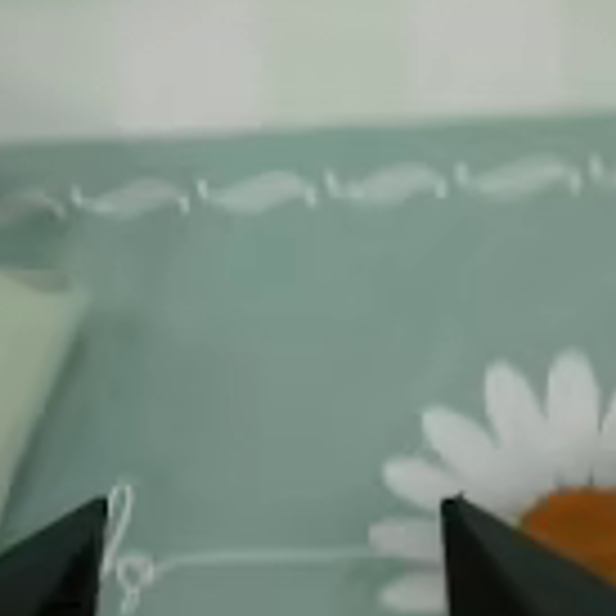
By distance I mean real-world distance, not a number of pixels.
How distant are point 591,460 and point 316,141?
0.118 metres

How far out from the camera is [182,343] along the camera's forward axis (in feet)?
0.970

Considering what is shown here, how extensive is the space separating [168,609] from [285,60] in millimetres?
165

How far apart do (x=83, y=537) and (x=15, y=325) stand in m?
0.138

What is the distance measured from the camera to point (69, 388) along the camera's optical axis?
30.0 cm

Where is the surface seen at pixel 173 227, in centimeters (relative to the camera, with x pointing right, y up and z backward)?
(-3.8, 2.3, -29.1)

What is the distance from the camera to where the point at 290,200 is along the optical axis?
0.946ft

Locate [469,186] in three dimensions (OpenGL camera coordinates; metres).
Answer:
(0.044, 0.033, -0.286)

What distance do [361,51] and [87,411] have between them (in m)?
0.129

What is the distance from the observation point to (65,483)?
0.305 meters

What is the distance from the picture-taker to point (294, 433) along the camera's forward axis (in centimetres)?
29.8

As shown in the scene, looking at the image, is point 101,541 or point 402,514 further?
point 402,514

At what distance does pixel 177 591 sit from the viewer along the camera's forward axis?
30.8 cm

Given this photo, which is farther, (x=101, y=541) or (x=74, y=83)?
(x=74, y=83)

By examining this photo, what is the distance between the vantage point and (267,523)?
0.303 m

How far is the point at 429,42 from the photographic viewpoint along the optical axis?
28.1 centimetres

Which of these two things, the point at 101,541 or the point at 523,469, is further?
the point at 523,469

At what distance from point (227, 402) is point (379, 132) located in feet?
0.288

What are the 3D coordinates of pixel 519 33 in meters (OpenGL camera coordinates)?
(0.056, 0.073, -0.280)

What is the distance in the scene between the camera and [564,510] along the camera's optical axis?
295 millimetres
